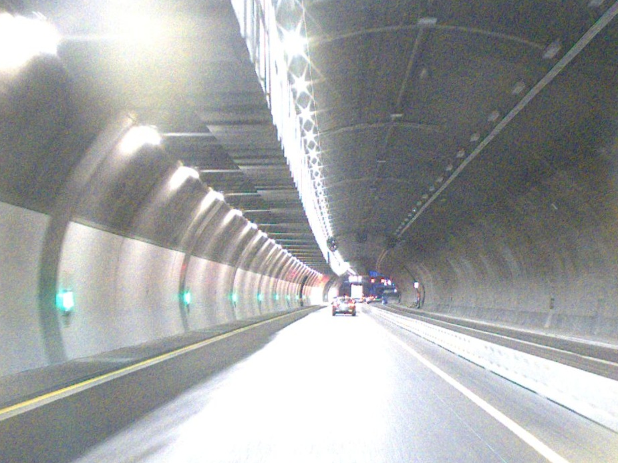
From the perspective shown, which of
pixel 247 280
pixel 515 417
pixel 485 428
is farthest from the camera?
pixel 247 280

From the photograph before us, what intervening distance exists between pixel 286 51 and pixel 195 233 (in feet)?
52.3

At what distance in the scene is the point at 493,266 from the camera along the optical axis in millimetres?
72466

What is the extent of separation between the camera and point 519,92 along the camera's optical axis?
3296 cm

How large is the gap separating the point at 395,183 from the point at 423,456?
56.2 metres

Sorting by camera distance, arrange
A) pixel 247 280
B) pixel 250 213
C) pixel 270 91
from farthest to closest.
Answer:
1. pixel 247 280
2. pixel 250 213
3. pixel 270 91

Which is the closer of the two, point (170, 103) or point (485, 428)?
point (485, 428)

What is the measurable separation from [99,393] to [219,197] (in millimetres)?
26001

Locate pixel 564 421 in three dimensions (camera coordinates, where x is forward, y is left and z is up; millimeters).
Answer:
(13028, -3148, -2227)

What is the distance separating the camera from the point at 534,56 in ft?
94.5

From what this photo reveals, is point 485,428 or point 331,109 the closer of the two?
point 485,428

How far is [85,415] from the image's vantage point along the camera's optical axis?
531 inches

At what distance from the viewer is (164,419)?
13.3 meters

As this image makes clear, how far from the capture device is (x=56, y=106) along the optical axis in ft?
63.1

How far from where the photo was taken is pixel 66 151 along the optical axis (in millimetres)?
21375

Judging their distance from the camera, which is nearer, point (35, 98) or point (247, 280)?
point (35, 98)

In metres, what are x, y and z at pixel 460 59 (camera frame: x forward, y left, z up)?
(31.31, -4.40, 4.75)

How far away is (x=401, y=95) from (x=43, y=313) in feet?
56.6

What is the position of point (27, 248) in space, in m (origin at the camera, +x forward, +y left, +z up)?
(21.50, 5.52, -0.33)

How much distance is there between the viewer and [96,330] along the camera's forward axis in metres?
27.3

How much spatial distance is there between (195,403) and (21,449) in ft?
15.6

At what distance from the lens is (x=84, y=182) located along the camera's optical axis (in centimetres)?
2366

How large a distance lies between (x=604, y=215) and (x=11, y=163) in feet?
84.3
